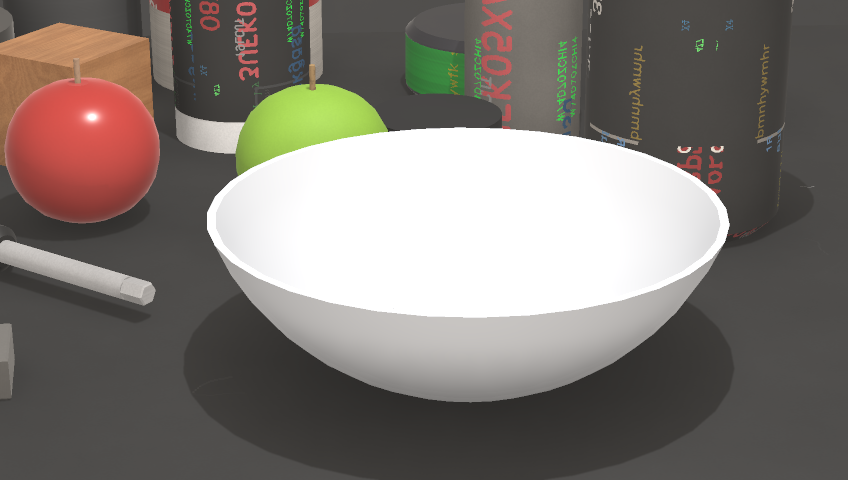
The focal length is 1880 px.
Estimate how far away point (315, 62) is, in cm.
96.1
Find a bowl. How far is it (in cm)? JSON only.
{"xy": [467, 255], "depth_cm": 71.4}
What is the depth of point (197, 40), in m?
0.844
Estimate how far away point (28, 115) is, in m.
0.754
